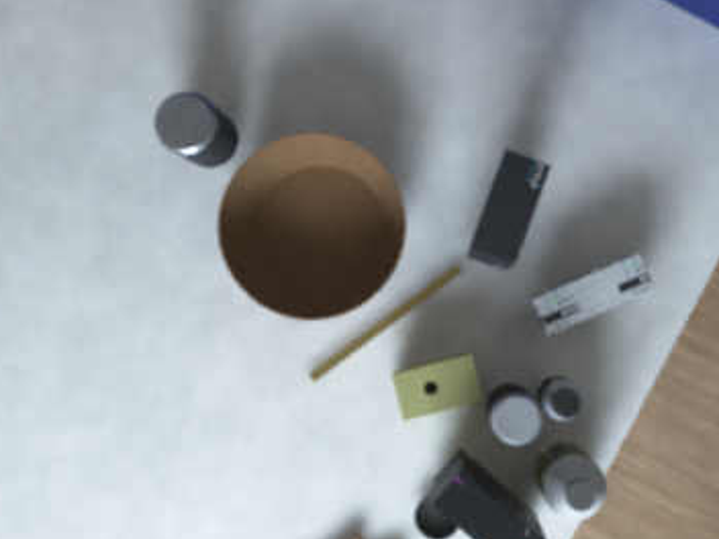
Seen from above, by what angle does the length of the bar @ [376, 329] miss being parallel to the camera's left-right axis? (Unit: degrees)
36

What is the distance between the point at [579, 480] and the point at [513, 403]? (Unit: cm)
10.0

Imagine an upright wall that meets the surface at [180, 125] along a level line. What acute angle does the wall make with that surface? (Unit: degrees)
90

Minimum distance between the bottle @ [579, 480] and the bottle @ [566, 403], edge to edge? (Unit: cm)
3.3

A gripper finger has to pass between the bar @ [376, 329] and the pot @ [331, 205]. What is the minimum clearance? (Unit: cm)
4.3

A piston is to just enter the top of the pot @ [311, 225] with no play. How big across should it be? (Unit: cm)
19.9

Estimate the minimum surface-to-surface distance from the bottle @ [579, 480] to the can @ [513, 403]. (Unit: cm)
3.6

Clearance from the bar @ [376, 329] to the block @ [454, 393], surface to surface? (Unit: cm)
4.4

